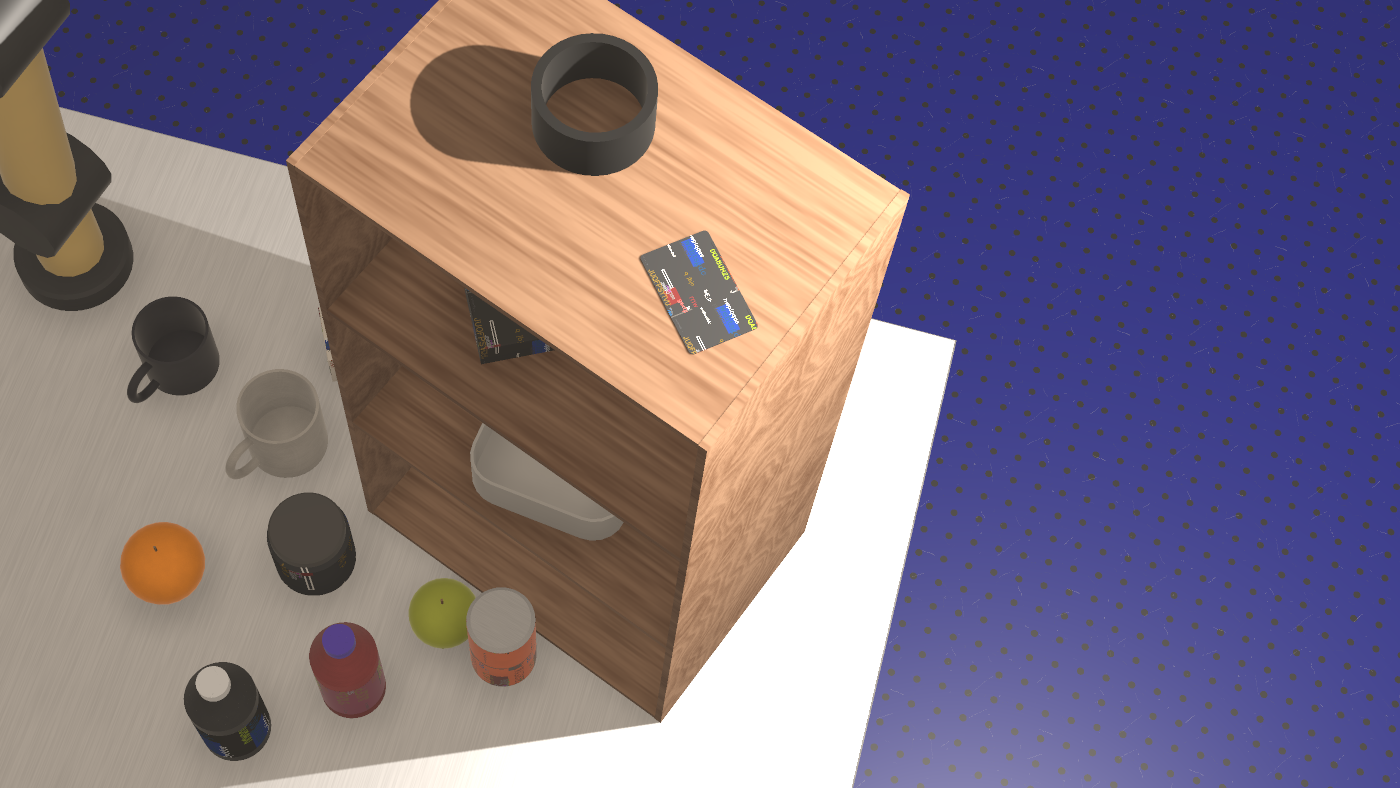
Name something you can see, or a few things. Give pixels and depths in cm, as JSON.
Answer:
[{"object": "mug", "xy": [173, 349], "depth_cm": 221.3}, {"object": "bottle", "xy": [348, 669], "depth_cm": 195.6}]

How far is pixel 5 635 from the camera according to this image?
81.88 inches

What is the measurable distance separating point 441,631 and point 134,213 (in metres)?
0.61

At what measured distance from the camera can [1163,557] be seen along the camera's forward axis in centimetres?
295.8

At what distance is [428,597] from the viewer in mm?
2058

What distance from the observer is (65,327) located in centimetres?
222.0

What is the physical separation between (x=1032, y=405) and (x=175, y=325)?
133.6 cm

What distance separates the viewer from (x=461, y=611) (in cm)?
205.7

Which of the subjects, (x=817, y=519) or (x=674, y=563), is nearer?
(x=674, y=563)

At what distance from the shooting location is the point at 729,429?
1459 millimetres

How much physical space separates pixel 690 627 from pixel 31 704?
0.68 meters

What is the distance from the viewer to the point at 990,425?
3025 millimetres

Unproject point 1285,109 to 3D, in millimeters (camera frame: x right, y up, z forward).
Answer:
(921, 448, 3279)

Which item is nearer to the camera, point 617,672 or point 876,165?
point 617,672

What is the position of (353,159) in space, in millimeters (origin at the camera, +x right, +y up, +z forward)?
(-251, 170, 1511)

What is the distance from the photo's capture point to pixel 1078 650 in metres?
2.89

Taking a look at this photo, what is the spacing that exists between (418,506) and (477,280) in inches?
28.25

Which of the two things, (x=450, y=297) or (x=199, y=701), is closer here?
(x=450, y=297)
